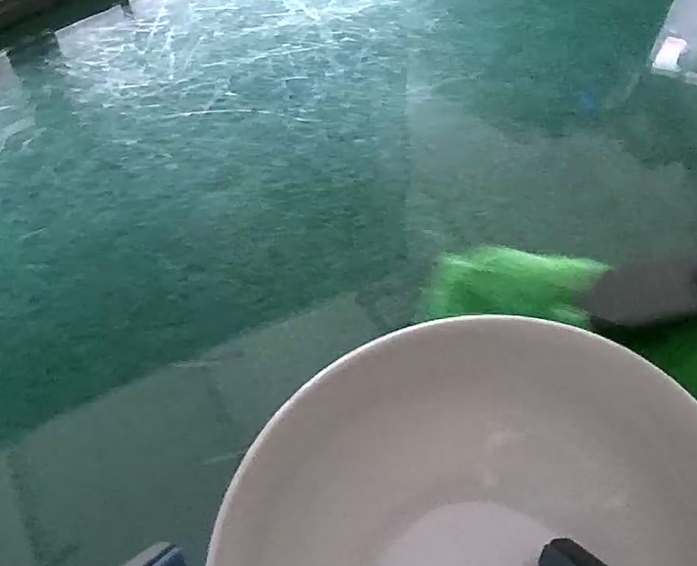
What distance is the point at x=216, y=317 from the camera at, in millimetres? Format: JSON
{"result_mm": 202}
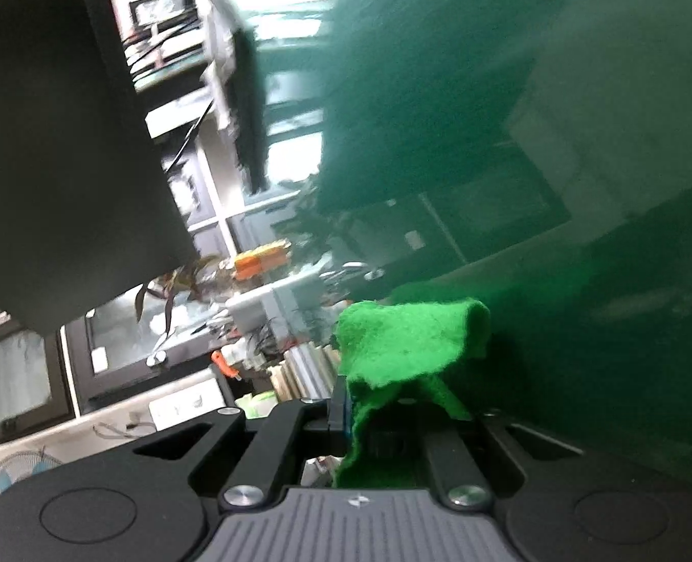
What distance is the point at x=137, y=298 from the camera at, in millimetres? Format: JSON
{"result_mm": 771}
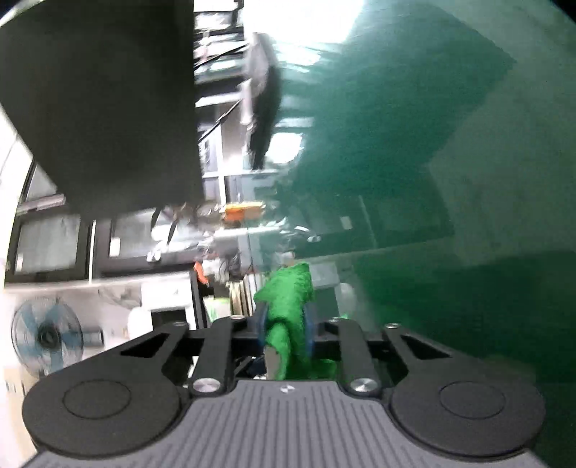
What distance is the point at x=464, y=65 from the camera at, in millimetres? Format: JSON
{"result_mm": 62}
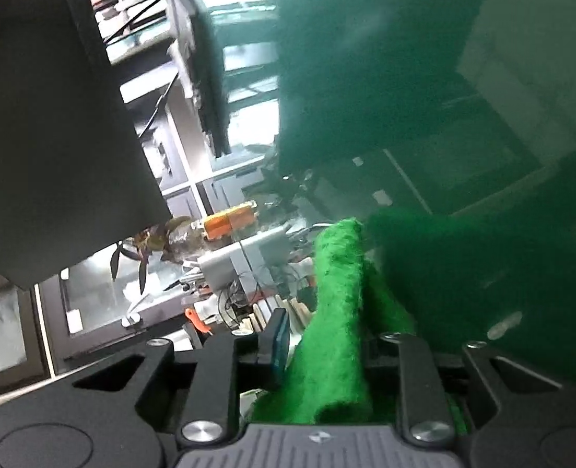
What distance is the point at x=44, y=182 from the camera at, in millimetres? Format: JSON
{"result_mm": 445}
